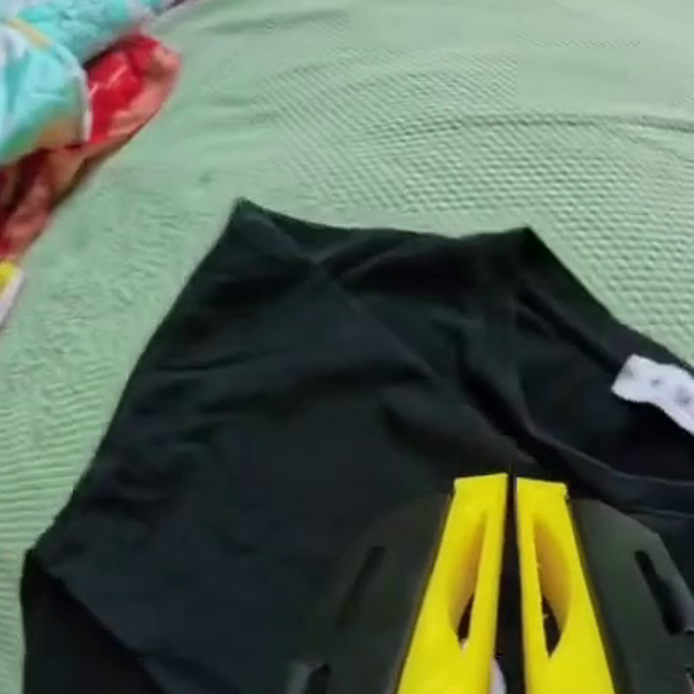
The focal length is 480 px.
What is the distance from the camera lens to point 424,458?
23.9 cm

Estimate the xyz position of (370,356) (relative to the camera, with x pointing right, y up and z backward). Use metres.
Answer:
(0.013, -0.005, -0.273)

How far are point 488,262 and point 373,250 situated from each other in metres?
0.071

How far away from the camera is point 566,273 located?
254mm

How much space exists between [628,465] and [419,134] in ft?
0.929

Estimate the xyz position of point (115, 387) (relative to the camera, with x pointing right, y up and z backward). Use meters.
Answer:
(-0.169, -0.020, -0.350)

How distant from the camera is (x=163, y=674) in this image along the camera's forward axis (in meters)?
0.245

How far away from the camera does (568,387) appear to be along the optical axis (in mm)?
229

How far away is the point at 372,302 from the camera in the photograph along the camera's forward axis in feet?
0.947

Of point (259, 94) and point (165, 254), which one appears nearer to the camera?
point (165, 254)

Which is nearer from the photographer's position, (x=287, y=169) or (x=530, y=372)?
(x=530, y=372)

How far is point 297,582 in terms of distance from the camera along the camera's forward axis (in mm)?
238

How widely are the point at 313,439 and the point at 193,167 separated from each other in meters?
0.309

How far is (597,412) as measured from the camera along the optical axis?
8.63 inches

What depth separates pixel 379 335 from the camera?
0.909 ft

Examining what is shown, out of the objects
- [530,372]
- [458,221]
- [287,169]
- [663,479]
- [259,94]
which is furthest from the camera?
[259,94]

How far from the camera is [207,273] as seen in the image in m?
0.347

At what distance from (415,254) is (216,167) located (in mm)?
241

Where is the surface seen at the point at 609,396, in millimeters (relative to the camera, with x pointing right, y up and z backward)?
(131, -20, -221)

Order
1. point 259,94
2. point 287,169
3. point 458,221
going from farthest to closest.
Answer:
point 259,94 > point 287,169 > point 458,221

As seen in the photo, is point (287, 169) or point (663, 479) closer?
point (663, 479)

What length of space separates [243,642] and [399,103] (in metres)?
0.397

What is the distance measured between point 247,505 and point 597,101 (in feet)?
1.226
